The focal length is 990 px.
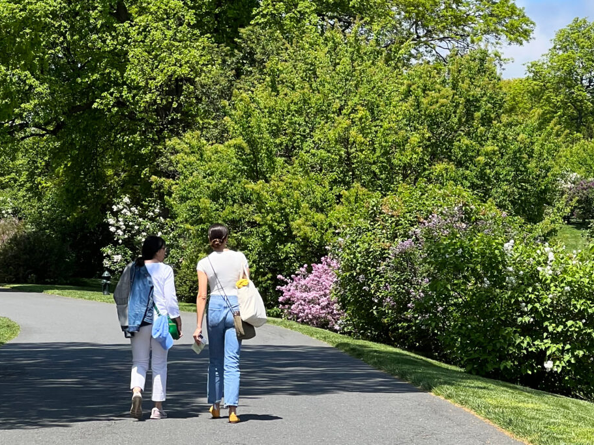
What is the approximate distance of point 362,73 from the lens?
27.6 meters

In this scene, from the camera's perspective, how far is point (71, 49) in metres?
36.3

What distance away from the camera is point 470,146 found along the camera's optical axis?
2732 centimetres

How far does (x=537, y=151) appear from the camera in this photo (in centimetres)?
3075

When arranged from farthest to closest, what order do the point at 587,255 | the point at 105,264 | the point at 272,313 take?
the point at 105,264, the point at 272,313, the point at 587,255

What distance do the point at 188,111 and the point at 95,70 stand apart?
12.7 feet

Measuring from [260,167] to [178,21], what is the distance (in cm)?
1222

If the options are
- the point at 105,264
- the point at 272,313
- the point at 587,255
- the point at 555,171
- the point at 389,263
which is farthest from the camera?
the point at 105,264

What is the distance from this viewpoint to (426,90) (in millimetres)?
28725

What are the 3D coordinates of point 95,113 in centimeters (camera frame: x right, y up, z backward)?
(-759, 410, -3727)

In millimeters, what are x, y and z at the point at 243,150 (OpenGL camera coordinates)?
(-1444, 1954, -26716)

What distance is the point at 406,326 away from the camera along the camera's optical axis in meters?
19.4

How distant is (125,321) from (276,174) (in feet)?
54.6

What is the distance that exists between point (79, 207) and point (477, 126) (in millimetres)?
17498

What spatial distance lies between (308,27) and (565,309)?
17986 mm

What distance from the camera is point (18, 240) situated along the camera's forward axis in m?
38.4

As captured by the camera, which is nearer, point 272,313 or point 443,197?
point 443,197

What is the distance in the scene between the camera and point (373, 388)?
11.3 metres

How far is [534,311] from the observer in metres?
15.1

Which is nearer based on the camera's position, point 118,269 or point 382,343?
point 382,343

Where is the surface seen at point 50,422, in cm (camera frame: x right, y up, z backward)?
(-217, -176, -871)

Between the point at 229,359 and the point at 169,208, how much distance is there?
25.3m
